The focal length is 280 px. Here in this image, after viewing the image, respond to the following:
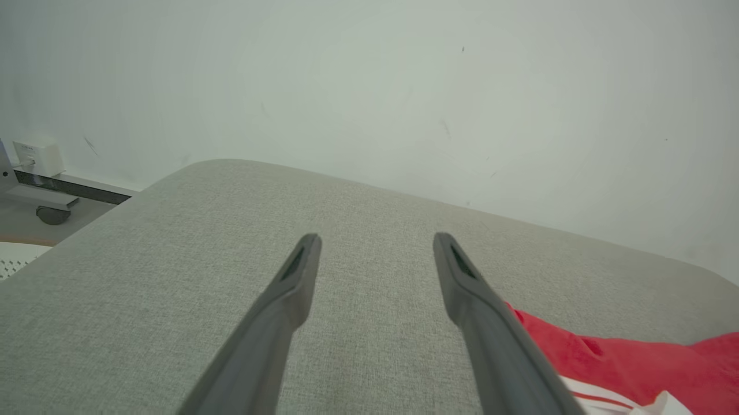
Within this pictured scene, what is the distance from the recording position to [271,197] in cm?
33.1

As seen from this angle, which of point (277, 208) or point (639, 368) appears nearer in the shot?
point (639, 368)

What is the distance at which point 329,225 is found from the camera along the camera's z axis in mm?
299

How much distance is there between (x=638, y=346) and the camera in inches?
8.58

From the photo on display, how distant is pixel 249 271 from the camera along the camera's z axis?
22.9 centimetres

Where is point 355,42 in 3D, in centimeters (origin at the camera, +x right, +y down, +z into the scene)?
(-2.7, -29.6, 53.1)

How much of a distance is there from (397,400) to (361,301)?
71 millimetres

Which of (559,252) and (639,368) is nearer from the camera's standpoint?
(639,368)

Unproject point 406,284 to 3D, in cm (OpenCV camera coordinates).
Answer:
(3.1, 7.4, 24.3)

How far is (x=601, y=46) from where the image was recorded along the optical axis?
0.489 m

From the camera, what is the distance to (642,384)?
191 mm

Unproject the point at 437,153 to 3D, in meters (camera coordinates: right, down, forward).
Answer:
(0.146, -0.097, 0.609)

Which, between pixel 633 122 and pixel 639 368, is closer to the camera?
pixel 639 368

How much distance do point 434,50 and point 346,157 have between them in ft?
0.906

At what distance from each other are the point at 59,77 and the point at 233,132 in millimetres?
393

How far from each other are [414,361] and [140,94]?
0.755 meters

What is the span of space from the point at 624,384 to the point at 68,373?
13.84 inches

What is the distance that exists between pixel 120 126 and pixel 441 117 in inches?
28.85

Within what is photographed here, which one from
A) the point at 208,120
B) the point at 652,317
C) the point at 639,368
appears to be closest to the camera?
the point at 639,368

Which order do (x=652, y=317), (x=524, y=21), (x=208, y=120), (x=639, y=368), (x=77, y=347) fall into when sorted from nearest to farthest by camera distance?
(x=77, y=347) < (x=639, y=368) < (x=652, y=317) < (x=524, y=21) < (x=208, y=120)

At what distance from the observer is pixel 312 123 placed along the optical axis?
607mm

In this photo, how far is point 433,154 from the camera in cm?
61.1

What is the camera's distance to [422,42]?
0.519 metres
